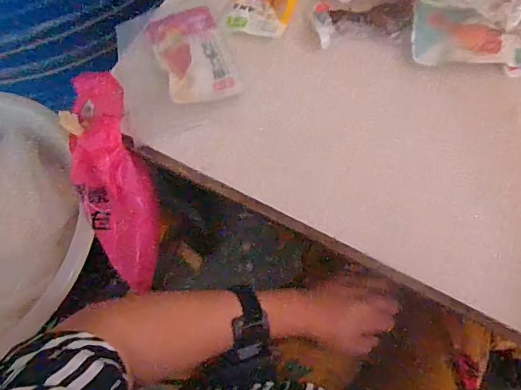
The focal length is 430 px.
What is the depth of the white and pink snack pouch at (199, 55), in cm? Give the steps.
Edge pixels: (175, 12), (210, 101)
Actual span ≈ 11.2 cm
Span in pixels = √((210 - 175)² + (101 - 12)²) = 96 px
Distance from the camera = focal length × actual span / span in pixels = 430 × 11.2 / 96 = 50.2 cm
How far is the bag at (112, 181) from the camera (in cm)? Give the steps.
Edge pixels: (79, 74), (148, 290)
Actual span ≈ 25.6 cm
Span in pixels = √((148 - 79)² + (290 - 74)²) = 227 px
Distance from the camera = focal length × actual span / span in pixels = 430 × 25.6 / 227 = 48.5 cm
